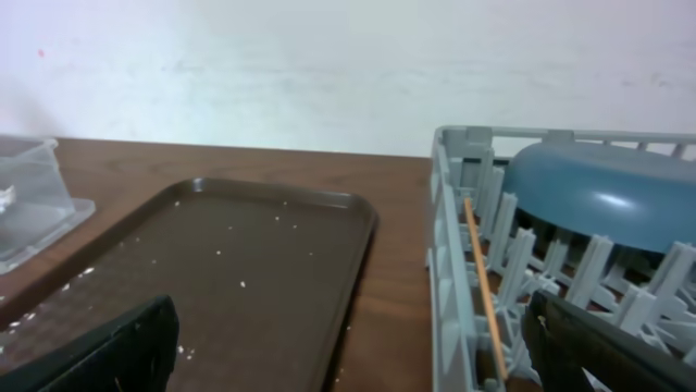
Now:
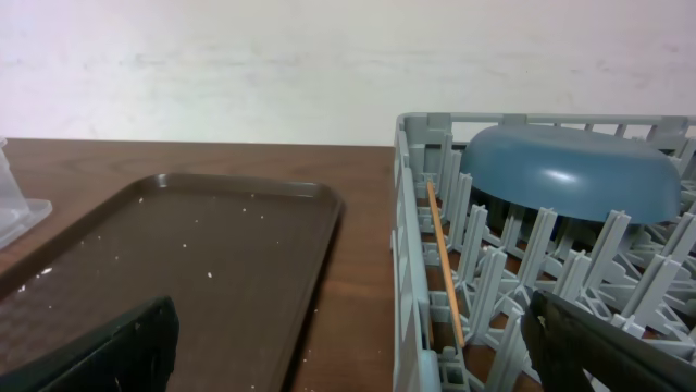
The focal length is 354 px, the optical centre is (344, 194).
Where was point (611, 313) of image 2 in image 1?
[672, 352]
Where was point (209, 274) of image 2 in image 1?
[242, 284]
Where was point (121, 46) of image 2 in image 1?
[164, 52]
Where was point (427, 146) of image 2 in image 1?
[466, 160]
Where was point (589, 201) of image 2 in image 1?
[649, 230]
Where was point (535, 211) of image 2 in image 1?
[587, 238]
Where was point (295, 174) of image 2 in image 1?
[327, 183]
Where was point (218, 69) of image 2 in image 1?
[255, 76]
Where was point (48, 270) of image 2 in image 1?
[90, 270]
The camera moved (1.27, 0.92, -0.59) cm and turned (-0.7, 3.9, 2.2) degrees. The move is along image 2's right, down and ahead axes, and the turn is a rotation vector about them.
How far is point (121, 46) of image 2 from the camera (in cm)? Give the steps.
Same point in image 1: (164, 52)
Lens distortion: small
With the camera's turn undone = (164, 52) rotated by (0.7, -3.9, -2.2) degrees = (126, 49)
Disparity in x = 126 - 121 = 5 px, too small to triangulate
Depth by eye ≈ 57.8 cm
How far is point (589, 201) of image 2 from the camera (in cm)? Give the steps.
Same point in image 1: (649, 230)
Lens distortion: small
With the camera's turn undone = (649, 230) rotated by (0.7, -3.9, -2.2) degrees = (610, 213)
Disparity in x = 610 - 589 = 21 px
Pixels from centre = 610 - 344 = 266 px
Depth = (focal length × move right - pixels from centre × move ahead) / disparity = (354 × 1.27 - 266 × (-0.59)) / 21 = (449.58 - (-156.94)) / 21 = 606.52 / 21 = 28.9 cm
